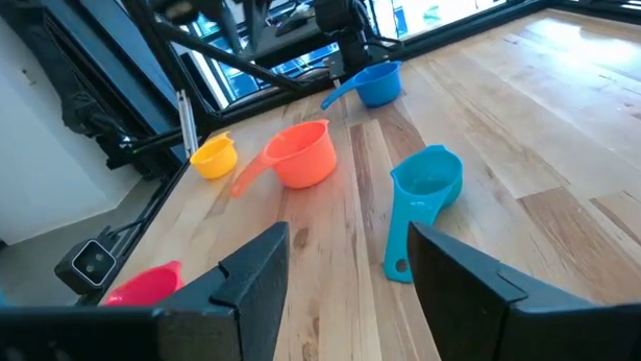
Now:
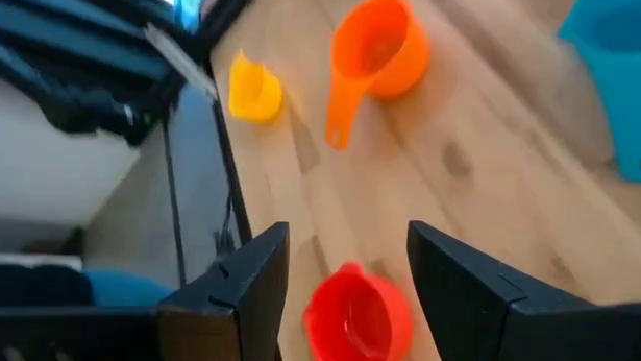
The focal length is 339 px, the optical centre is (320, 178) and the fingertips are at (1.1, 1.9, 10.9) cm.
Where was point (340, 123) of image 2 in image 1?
[244, 178]
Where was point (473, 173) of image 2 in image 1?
[306, 248]
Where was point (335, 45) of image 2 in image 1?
[275, 139]
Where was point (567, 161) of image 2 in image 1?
[363, 256]
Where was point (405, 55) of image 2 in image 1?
[308, 156]
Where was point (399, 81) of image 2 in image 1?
[301, 178]
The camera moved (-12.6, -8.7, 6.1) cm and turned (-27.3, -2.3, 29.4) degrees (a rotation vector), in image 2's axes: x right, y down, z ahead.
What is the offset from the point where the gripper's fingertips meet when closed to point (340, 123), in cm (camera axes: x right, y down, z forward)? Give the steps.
Match in image 1: (244, 178)
Lens distortion: small
With the camera's turn undone = (244, 178) rotated by (27.3, 2.3, -29.4) degrees = (219, 52)
Parallax in x = 219 - 340 = -121 px
Pixels from centre = 219 - 320 = -101 px
Depth = (focal length * move right - pixels from centre * move ahead) / parallax = (339 * (-12.6) - (-101) * 6.1) / (-121) = (-4271.4 - (-616.1)) / (-121) = -3655.3 / (-121) = 30.2 cm
Right of the camera = (x - centre x) * depth / focal length = (340 - 320) * 30.2 / 339 = 1.8 cm
Down from the camera = (y - centre y) * depth / focal length = (123 - 178) * 30.2 / 339 = -4.9 cm
From the fingertips = (right, down, depth) - fingertips = (1.8, -4.9, 30.2) - (1.1, 1.9, 10.9) = (0.7, -6.8, 19.3) cm
Would closing now pinch that exact spot? no
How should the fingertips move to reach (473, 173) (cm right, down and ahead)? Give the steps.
Match in image 1: (306, 248)
Lens distortion: small
With the camera's turn undone = (306, 248) rotated by (27.3, 2.3, -29.4) degrees = (314, 85)
Parallax in x = 314 - 473 = -159 px
Pixels from centre = 314 - 320 = -6 px
Depth = (focal length * move right - pixels from centre * move ahead) / parallax = (339 * (-12.6) - (-6) * 6.1) / (-159) = (-4271.4 - (-36.6)) / (-159) = -4234.8 / (-159) = 26.6 cm
Right of the camera = (x - centre x) * depth / focal length = (473 - 320) * 26.6 / 339 = 12.0 cm
Down from the camera = (y - centre y) * depth / focal length = (173 - 178) * 26.6 / 339 = -0.4 cm
From the fingertips = (right, down, depth) - fingertips = (12.0, -0.4, 26.6) - (1.1, 1.9, 10.9) = (10.9, -2.3, 15.7) cm
Would closing now pinch that exact spot? no
